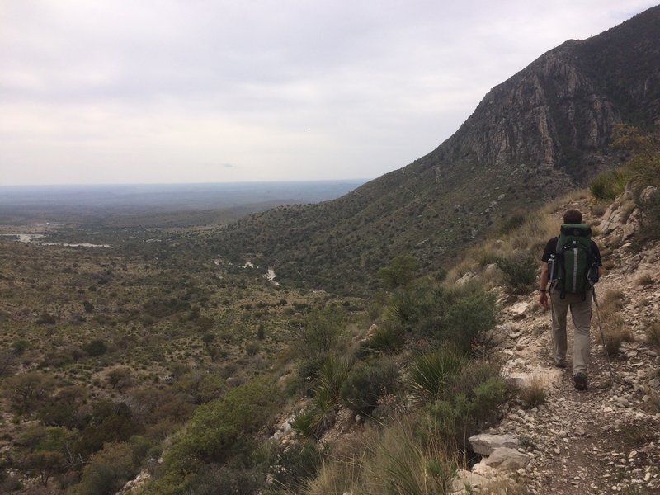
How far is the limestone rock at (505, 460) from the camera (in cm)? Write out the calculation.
Opposite edges: (488, 456), (528, 462)
Real size ≈ 34.3 cm
Size in pixels = √((528 - 488)² + (462 - 456)²) = 40 px
Focal length ≈ 360 px
Depth = focal length · real size / size in pixels = 360 · 34.3 / 40 = 308.7 cm
